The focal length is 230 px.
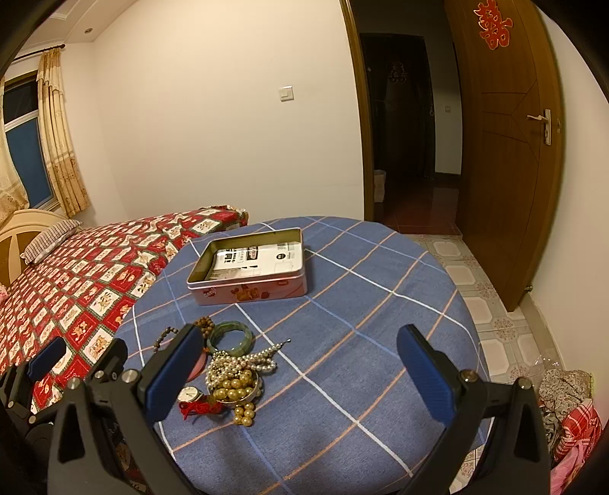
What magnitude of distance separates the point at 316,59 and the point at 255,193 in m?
1.06

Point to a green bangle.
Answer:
(232, 337)

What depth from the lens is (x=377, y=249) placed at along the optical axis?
42.9cm

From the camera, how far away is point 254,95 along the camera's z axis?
124.3 cm

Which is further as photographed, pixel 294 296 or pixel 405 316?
pixel 294 296

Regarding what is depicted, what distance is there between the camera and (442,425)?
0.15 metres

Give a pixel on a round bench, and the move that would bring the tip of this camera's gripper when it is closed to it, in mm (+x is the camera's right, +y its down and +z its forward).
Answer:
(380,305), offset (119, 29, 189)

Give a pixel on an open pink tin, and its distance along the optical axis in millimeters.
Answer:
[249, 291], 361 millimeters

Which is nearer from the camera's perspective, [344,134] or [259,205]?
[344,134]

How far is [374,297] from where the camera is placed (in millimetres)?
333

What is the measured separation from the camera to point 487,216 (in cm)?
108.0

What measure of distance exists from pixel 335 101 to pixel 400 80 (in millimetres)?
1838

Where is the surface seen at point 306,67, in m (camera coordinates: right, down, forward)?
(0.056, -1.191, 1.081)

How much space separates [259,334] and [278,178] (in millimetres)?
1418

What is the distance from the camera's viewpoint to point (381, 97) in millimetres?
2237

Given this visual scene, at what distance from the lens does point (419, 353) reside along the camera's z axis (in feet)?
0.27

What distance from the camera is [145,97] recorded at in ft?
4.20

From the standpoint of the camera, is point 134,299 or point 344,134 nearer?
point 134,299

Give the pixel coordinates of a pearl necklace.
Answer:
(251, 358)

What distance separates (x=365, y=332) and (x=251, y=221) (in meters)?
1.62

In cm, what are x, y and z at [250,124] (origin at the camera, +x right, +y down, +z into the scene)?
(-31.7, -91.1, 136.3)
